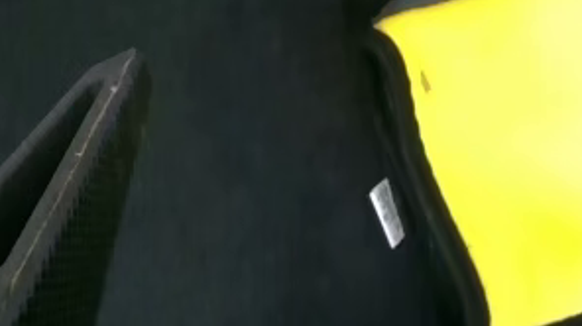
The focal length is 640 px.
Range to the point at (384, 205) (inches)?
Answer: around 10.3 in
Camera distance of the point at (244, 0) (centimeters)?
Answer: around 26.4 cm
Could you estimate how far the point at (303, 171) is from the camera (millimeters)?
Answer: around 262 mm
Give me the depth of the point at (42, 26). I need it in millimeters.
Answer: around 258 mm
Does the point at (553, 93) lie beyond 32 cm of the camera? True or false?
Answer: false
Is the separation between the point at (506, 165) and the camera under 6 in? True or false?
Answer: false
